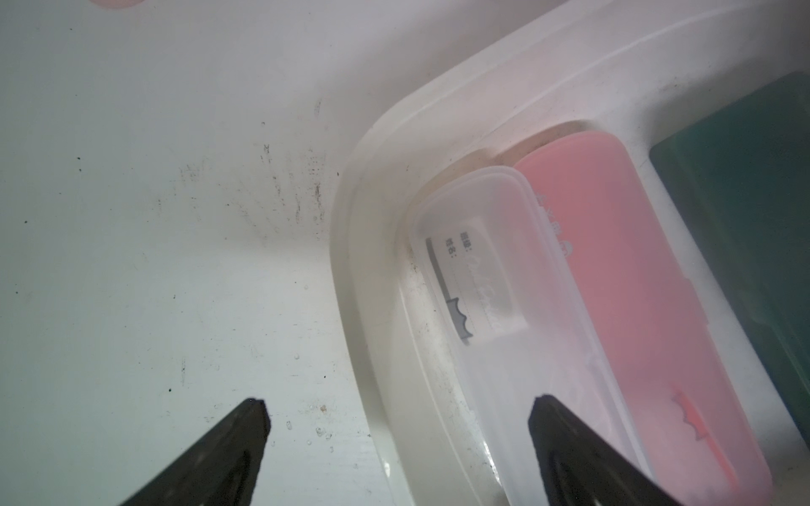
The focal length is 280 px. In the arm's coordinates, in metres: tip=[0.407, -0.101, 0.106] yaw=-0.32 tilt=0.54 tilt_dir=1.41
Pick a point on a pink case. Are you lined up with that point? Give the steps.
Pink case: at (639, 297)
Spot straight below the gripper: (415, 339)
Offset right in the image ≈ 0.133 m
Offset up in the image ≈ 0.027 m
Image right, in the arm's axes = (cos(yaw), sin(yaw)) = (cos(-0.32), sin(-0.32)) = (0.949, -0.315)
Image up, in the arm's axes = (-sin(yaw), cos(yaw)) = (0.315, 0.949)
Move = offset right × image right + offset up × image up = 0.133 × (0.949, -0.315) + 0.027 × (0.315, 0.949) = (0.135, -0.016) m
Goal = tip + move = (0.407, -0.101) + (0.135, -0.016) = (0.542, -0.117) m
Distance to move = √(0.135² + (-0.016)²) = 0.136 m
Lined up (within 0.02 m)? 0.136 ≥ 0.02, so no
